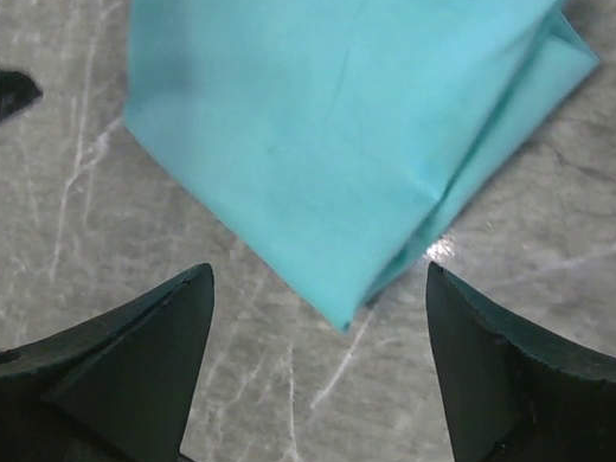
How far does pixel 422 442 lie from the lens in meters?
0.289

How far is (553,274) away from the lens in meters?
0.228

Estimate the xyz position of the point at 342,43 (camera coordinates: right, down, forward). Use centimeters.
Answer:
(1.7, -9.3, 22.8)

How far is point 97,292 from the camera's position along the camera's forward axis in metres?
0.428

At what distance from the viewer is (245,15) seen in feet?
0.839

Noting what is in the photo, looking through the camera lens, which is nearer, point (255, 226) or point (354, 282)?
point (354, 282)

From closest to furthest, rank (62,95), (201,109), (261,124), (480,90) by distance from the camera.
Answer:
1. (480,90)
2. (261,124)
3. (201,109)
4. (62,95)

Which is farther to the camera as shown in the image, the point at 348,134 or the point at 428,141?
the point at 348,134

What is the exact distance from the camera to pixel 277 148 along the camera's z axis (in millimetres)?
261

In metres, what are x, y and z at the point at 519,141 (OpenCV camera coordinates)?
(0.098, -0.041, 0.209)

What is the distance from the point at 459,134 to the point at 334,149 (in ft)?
0.212

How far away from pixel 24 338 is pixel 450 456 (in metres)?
0.455

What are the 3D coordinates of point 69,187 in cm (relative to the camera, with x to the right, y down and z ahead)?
(-20.8, -3.8, 41.6)

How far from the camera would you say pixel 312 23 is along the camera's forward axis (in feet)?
0.770

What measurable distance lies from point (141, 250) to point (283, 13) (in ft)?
0.747

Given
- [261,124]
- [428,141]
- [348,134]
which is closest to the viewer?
[428,141]

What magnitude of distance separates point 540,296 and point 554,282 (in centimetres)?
1.1

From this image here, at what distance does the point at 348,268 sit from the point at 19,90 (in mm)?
177

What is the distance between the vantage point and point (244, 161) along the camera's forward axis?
275mm

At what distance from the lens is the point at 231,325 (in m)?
0.351

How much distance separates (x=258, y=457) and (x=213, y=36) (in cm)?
30.6

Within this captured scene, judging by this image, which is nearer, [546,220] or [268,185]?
[546,220]

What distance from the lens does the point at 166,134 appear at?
30.9 cm
